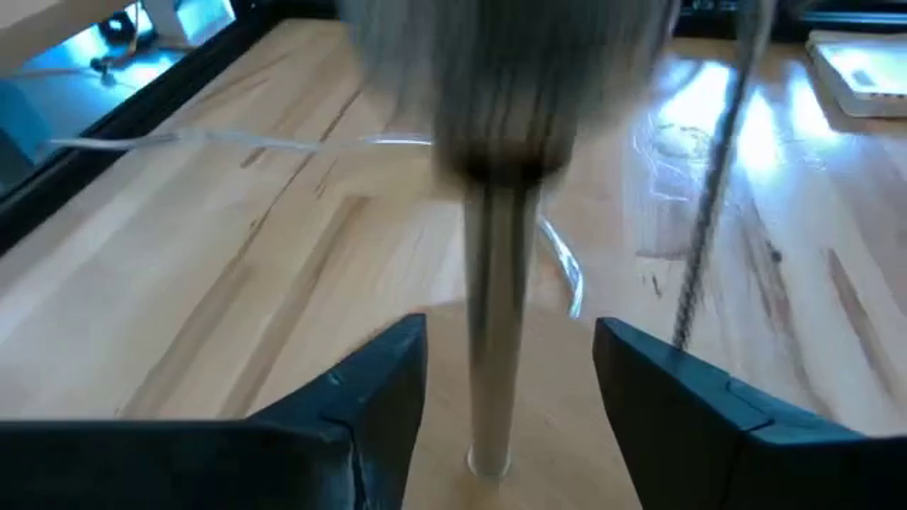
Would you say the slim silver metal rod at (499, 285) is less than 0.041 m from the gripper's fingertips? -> yes
